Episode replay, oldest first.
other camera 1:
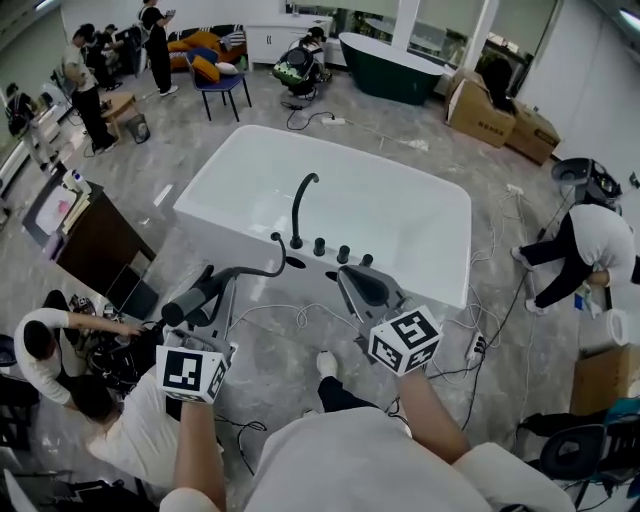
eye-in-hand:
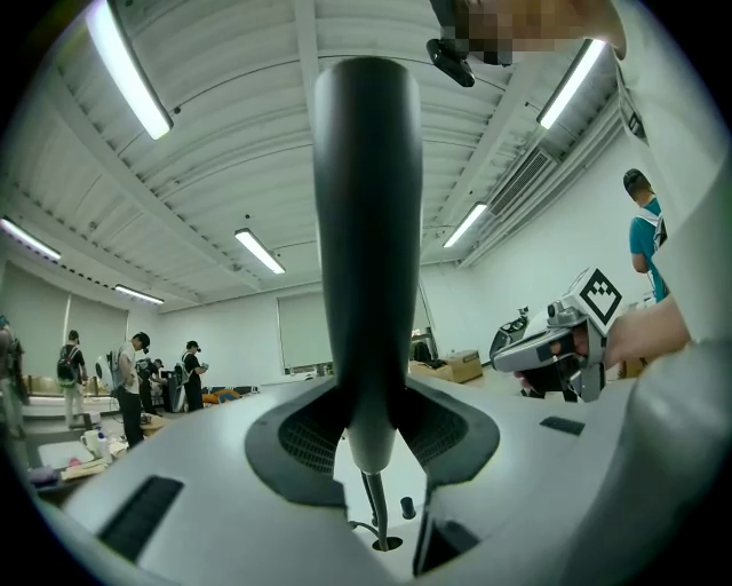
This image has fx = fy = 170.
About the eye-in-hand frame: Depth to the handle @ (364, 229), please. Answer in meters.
Approx. 0.04 m
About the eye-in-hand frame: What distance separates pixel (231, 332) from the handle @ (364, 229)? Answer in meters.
Approx. 4.53 m
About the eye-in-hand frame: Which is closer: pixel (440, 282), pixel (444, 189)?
Pixel (444, 189)
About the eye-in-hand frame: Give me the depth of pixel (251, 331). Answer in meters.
Approx. 3.34 m
